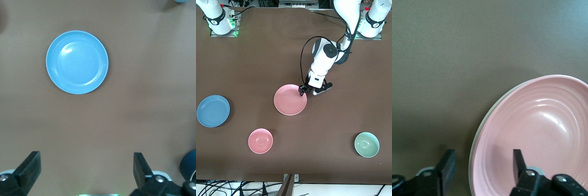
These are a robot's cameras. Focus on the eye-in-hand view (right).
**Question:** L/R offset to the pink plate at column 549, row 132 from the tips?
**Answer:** 75 mm right

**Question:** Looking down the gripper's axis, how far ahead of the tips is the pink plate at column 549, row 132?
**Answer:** ~33 mm

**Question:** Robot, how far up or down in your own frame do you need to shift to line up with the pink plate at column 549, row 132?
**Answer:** 15 mm up

